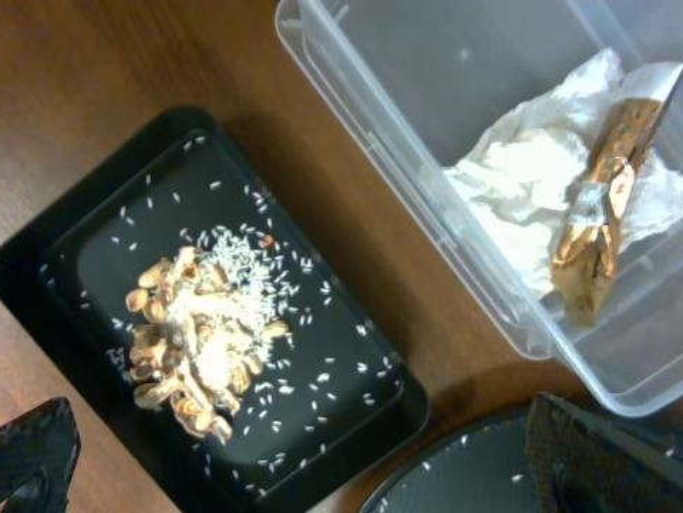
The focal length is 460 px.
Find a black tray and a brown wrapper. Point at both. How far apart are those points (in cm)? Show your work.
Black tray: pixel (69, 265), depth ≈ 33.7 cm
Brown wrapper: pixel (584, 261), depth ≈ 30.2 cm
Gap across the image ≈ 35.7 cm
Depth gap = 33.7 − 30.2 = 3.5 cm
Distance = √(gap across the image² + depth gap²) = √(35.7² + 3.5²) = 35.9 cm
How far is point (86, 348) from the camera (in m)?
0.340
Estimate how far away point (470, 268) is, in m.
0.339
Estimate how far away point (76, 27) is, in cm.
32.1
